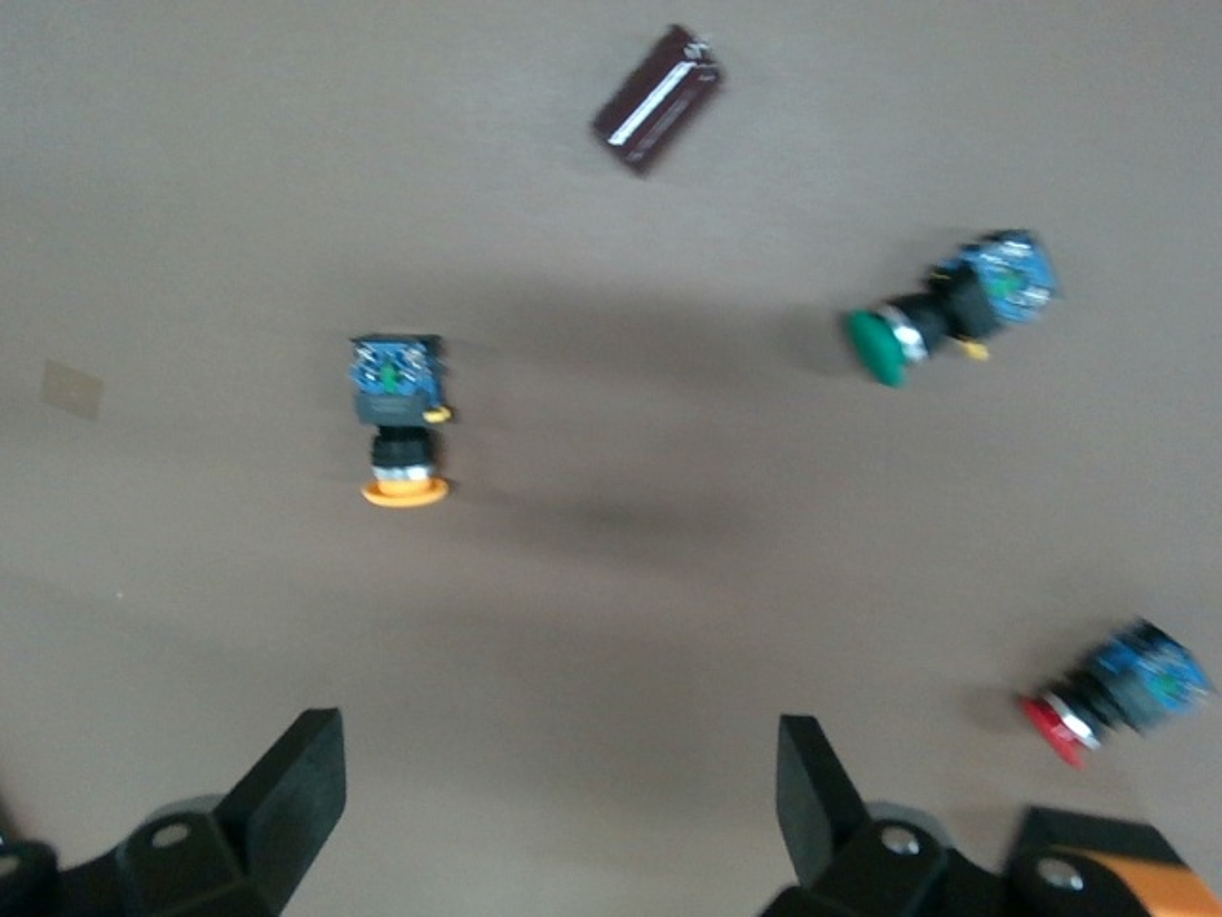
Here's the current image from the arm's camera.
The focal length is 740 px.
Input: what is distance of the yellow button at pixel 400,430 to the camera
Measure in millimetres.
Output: 346 mm
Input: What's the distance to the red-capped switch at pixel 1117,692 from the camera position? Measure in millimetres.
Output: 365 mm
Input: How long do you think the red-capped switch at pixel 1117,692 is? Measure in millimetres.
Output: 79 mm
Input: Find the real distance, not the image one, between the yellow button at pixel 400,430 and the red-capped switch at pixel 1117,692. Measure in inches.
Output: 15 in
